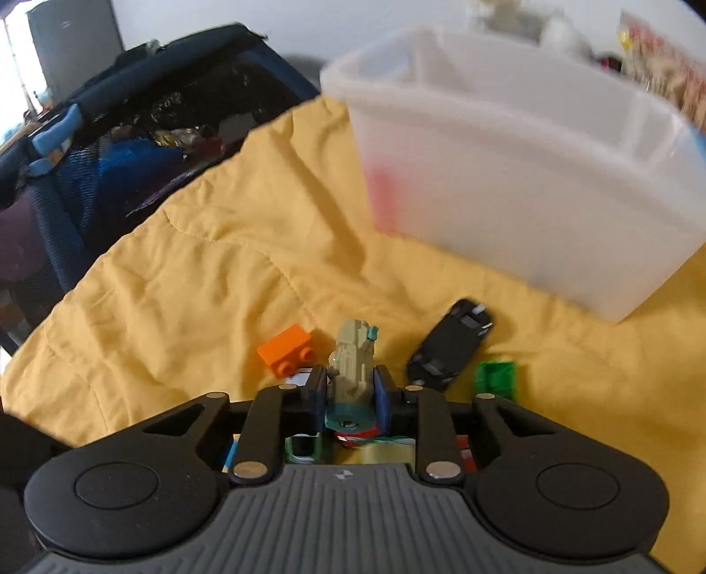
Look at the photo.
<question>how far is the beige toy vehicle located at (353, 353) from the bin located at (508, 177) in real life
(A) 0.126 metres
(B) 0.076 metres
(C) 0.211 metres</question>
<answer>A</answer>
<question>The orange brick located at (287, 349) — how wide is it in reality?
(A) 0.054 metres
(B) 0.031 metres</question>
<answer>B</answer>
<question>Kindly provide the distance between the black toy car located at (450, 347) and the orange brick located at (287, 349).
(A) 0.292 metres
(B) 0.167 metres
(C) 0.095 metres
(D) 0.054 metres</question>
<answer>C</answer>
